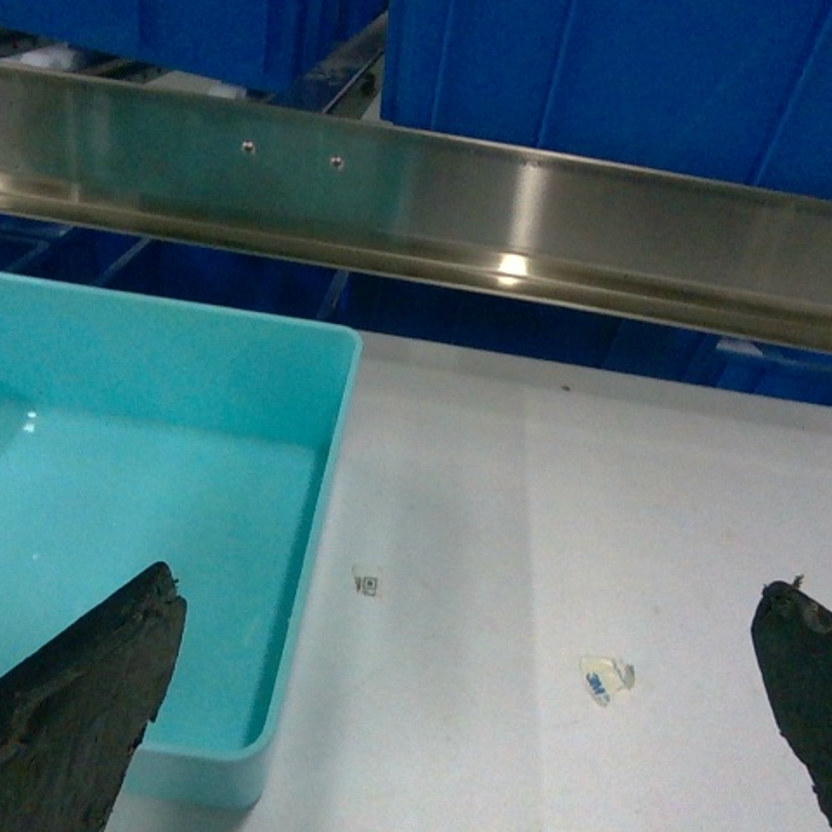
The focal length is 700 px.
Compared with the jaws, the small sticker at (370, 585) is off to the left.
In the pointing direction, the distance still to close between the jaws and the small sticker at (370, 585) is 22.4 cm.
